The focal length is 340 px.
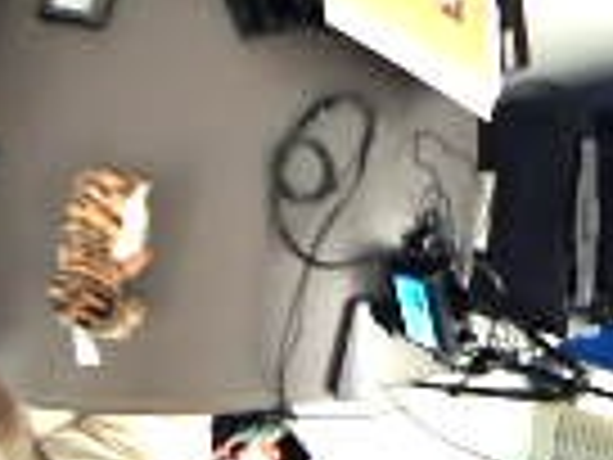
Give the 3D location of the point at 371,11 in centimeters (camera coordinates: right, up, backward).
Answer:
(7.3, 25.7, -34.4)

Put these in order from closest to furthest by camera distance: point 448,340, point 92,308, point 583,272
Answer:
point 92,308 < point 448,340 < point 583,272

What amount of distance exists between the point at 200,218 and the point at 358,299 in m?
0.240

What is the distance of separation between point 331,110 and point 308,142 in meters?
0.062

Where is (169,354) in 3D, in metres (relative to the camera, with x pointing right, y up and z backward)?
(-0.161, -0.147, -0.380)

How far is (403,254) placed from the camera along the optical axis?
20.01 inches

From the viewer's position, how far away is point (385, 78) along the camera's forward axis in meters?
0.476

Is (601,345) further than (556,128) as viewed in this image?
Yes

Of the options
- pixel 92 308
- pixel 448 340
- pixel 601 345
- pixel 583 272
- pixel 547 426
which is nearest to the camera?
pixel 92 308

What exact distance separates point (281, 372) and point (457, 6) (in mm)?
557

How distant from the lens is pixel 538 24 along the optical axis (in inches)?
22.39

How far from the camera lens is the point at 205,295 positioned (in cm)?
39.5

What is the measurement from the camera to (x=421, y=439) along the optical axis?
5.097ft

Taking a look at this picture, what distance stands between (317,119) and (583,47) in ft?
2.394

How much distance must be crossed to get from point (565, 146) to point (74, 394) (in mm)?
1051

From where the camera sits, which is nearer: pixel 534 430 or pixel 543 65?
pixel 543 65

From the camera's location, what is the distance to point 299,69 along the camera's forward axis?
42.1cm

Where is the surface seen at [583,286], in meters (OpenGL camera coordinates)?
(0.640, -0.156, -0.644)

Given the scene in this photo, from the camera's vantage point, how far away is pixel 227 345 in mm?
409

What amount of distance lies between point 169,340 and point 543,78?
3.606ft

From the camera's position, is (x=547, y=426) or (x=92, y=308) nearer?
(x=92, y=308)

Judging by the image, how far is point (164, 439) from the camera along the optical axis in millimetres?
488

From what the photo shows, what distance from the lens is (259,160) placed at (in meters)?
0.411
